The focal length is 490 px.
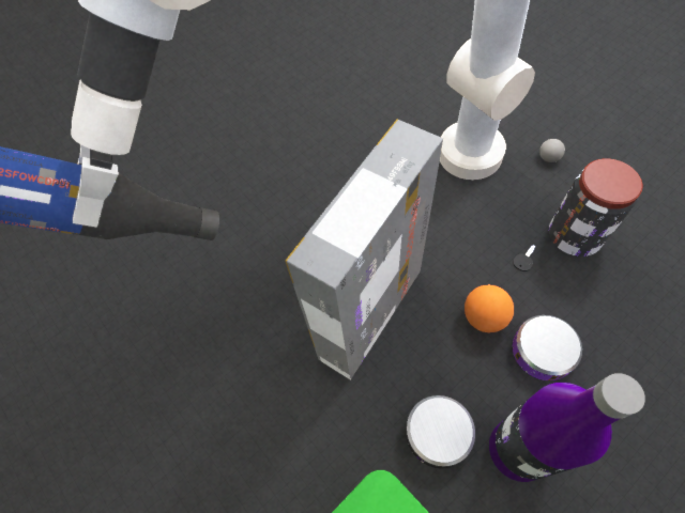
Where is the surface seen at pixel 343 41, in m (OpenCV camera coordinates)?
(0.001, -0.457, 1.032)

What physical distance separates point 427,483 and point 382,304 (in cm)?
23.2

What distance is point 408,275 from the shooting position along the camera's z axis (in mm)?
685

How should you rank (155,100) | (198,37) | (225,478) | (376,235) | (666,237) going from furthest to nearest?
(198,37)
(155,100)
(666,237)
(225,478)
(376,235)

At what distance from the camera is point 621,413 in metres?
0.356

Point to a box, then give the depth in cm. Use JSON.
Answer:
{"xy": [367, 247], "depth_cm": 44.6}

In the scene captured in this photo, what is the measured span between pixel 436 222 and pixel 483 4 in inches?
12.91

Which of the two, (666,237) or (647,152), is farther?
(647,152)

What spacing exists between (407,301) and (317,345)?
172 mm

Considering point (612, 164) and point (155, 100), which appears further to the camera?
point (155, 100)

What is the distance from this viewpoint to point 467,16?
1.047 meters

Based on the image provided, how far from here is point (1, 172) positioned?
1.202 feet

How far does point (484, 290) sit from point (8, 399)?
0.692 m

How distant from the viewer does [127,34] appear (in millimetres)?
345

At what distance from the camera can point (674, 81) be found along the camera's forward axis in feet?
3.016

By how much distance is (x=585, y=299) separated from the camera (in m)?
0.718

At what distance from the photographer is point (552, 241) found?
76.1 centimetres

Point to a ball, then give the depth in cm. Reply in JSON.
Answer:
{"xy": [551, 150], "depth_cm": 81.4}

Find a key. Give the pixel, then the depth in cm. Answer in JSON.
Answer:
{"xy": [523, 261], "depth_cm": 75.1}

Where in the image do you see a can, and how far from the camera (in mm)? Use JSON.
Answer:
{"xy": [440, 432], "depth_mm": 607}

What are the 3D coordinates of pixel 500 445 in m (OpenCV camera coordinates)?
(0.185, 0.221, 0.571)
